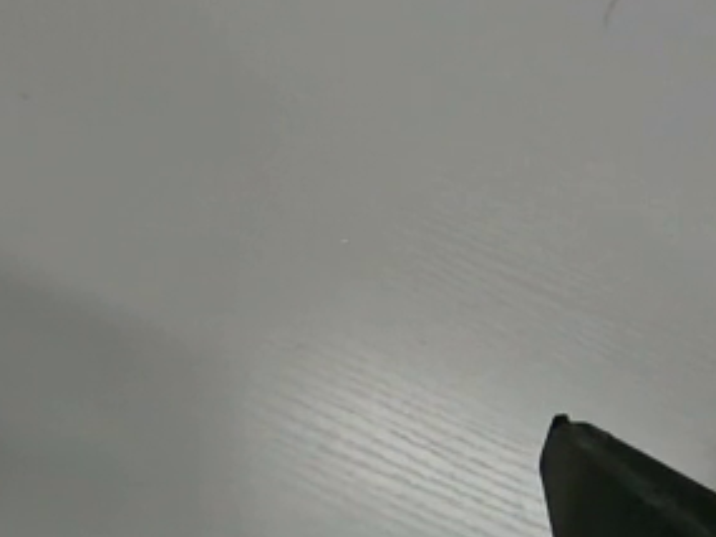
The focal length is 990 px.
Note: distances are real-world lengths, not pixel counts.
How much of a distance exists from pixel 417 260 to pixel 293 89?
0.074m

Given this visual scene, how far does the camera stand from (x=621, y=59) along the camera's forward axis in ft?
1.228

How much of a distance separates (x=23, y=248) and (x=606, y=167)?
0.208 metres

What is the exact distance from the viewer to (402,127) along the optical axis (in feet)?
1.159

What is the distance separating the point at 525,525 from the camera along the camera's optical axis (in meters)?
0.348

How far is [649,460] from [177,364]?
8.99 inches

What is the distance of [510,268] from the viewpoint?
0.357 m

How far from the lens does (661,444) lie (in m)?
0.362

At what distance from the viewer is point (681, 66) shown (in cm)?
37.9

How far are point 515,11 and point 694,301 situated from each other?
0.408 ft

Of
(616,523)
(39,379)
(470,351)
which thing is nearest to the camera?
(616,523)

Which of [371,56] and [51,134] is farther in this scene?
[371,56]

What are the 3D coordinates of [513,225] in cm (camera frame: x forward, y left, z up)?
(35.8, -5.5, 1.5)

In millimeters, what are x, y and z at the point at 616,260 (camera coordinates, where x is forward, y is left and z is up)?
(366, -93, 2)

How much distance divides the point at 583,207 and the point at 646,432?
8.4 centimetres

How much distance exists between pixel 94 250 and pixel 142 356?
3.9 centimetres

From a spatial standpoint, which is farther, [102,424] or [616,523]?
[102,424]

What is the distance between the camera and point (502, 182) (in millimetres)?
359

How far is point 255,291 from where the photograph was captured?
13.22 inches

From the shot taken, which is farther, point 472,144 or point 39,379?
point 472,144

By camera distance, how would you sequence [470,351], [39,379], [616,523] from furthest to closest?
[470,351]
[39,379]
[616,523]

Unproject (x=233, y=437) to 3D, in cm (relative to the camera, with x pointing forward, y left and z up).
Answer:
(32.9, 4.2, -5.7)

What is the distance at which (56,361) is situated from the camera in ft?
1.046
